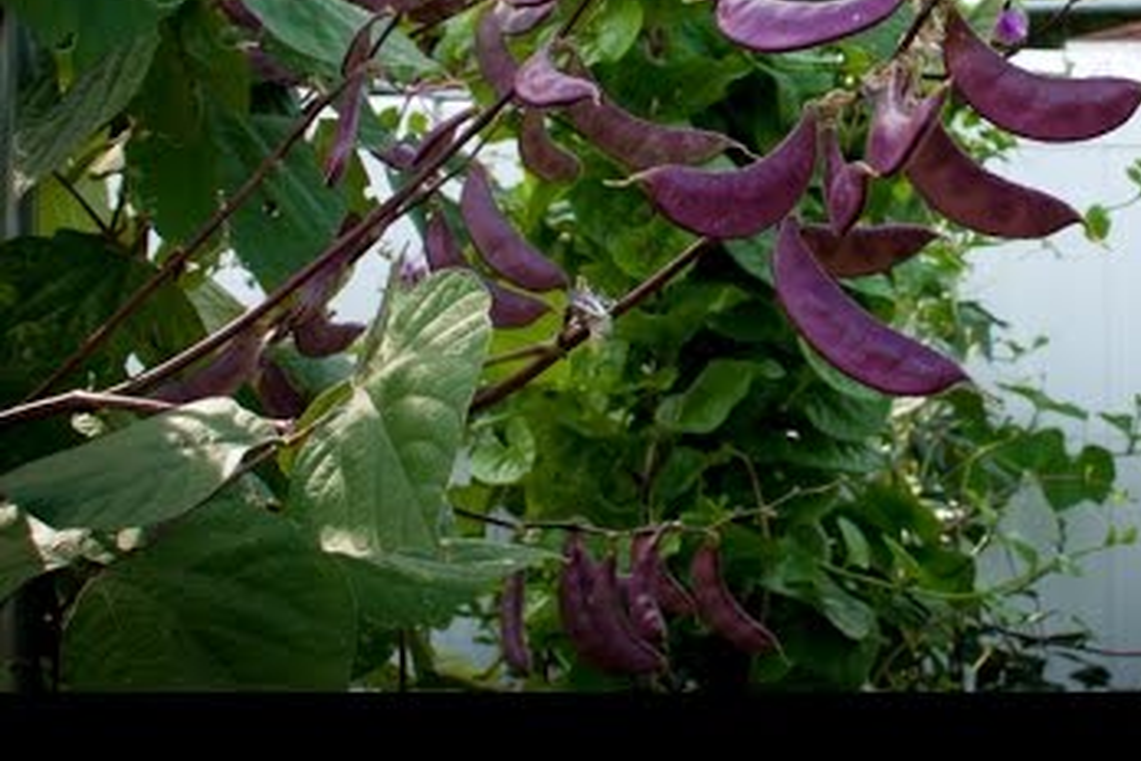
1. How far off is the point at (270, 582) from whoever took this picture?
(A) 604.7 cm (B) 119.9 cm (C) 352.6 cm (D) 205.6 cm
(B)
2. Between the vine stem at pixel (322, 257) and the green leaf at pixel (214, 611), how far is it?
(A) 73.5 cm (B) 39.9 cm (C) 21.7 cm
(C)
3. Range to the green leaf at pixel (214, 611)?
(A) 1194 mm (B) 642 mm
(A)
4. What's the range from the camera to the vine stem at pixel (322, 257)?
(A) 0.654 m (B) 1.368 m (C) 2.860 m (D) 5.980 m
(B)
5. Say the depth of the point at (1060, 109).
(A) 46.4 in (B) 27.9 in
(A)
